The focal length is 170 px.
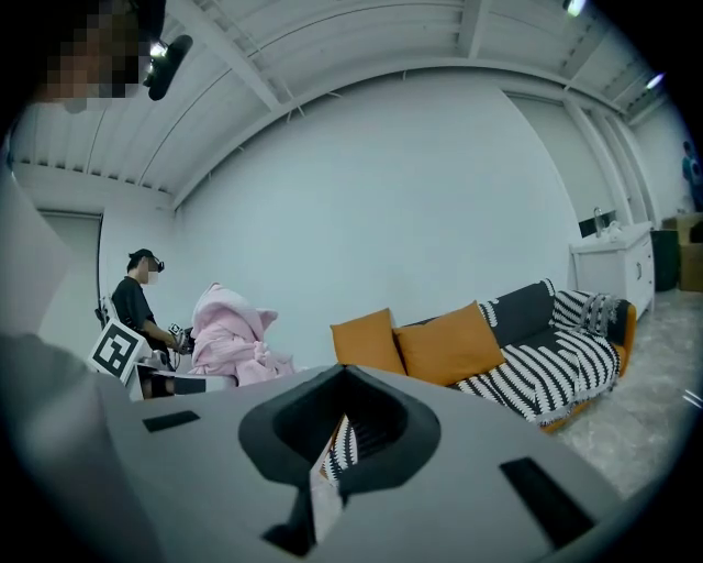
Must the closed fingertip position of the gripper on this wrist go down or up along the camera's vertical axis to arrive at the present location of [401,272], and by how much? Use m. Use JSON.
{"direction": "up", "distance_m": 0.107}

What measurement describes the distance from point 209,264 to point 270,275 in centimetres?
84.1

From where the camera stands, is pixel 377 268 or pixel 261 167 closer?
pixel 377 268

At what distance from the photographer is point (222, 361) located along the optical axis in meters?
0.156

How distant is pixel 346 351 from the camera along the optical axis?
832 mm

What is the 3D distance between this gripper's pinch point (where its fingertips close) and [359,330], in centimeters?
82.4

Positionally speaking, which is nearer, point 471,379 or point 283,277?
point 471,379

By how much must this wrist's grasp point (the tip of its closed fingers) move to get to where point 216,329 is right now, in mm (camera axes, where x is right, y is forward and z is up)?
(-168, 70, -10)

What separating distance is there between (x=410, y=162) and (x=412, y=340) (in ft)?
3.590

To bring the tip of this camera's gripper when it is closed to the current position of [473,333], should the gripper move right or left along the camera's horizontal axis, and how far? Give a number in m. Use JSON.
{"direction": "right", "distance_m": 0.595}

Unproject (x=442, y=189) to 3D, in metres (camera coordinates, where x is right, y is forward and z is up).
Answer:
(0.567, 0.892, 0.575)

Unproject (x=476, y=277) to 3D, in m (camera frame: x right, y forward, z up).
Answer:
(0.747, 0.863, 0.021)

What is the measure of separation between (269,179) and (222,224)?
64.3 cm

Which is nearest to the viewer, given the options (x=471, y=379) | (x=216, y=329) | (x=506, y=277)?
(x=216, y=329)

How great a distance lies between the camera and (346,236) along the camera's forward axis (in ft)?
3.409

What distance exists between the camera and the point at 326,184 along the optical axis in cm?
105.5

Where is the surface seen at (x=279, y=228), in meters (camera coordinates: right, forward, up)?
(-0.538, 1.148, 0.394)

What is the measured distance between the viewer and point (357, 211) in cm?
101.7

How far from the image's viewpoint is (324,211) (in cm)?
106.5

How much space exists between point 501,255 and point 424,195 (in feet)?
2.010

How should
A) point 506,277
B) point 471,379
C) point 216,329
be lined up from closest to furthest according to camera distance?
point 216,329
point 471,379
point 506,277

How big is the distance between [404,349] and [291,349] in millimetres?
835

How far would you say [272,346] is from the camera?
120.7 cm

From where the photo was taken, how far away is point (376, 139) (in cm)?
96.4

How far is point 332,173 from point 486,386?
1496mm

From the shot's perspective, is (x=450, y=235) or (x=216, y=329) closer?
(x=216, y=329)

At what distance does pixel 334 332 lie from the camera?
94.0cm
